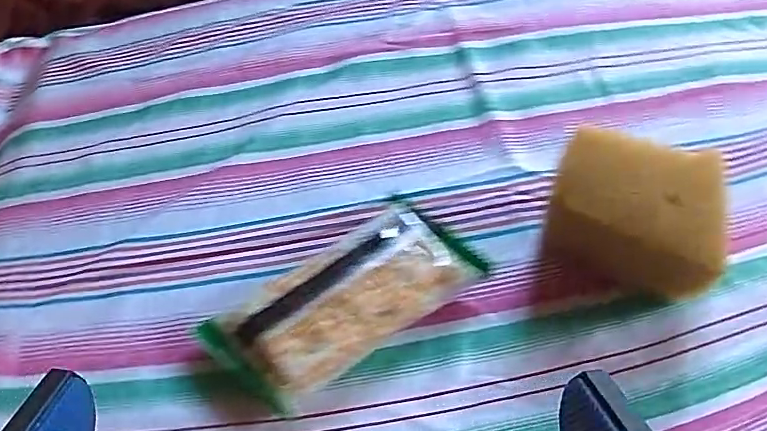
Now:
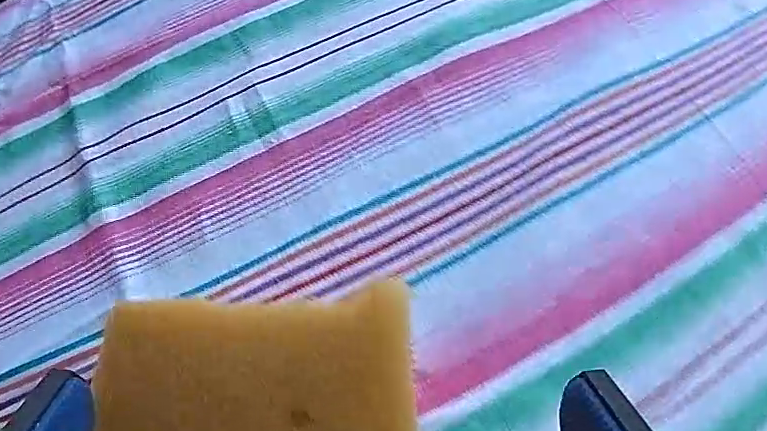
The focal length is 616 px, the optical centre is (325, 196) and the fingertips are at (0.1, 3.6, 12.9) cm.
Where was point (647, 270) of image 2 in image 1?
out of view
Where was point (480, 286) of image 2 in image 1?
[733, 204]
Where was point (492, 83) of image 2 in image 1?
[738, 102]
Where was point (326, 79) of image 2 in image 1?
[641, 75]
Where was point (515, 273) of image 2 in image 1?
[751, 202]
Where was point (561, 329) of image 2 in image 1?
out of view
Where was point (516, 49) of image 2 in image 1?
[751, 87]
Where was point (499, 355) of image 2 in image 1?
[744, 240]
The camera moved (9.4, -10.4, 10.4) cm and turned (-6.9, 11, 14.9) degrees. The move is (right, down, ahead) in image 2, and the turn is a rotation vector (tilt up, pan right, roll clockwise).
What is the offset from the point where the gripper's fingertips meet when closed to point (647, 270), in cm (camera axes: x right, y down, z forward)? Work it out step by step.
In image 1: out of view, so can't triangulate
Depth by eye ≈ 18.1 cm
Right of the camera ≈ 10.6 cm
Down from the camera ≈ 2.4 cm
From the fingertips = (right, down, depth) - fingertips = (10.6, 2.4, 18.1) - (0.1, 3.6, 12.9) = (10.5, -1.2, 5.2) cm
Between the fingers? no
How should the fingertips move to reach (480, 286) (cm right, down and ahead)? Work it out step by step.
In image 1: (733, 204)
Lens distortion: too large to triangulate
Depth by eye ≈ 18.9 cm
Right of the camera = (x - centre x) · depth / focal length = (480 - 325) · 18.9 / 616 = 4.8 cm
Down from the camera = (y - centre y) · depth / focal length = (286 - 196) · 18.9 / 616 = 2.8 cm
From the fingertips = (right, down, depth) - fingertips = (4.8, 2.8, 18.9) - (0.1, 3.6, 12.9) = (4.7, -0.8, 6.0) cm
Between the fingers? no
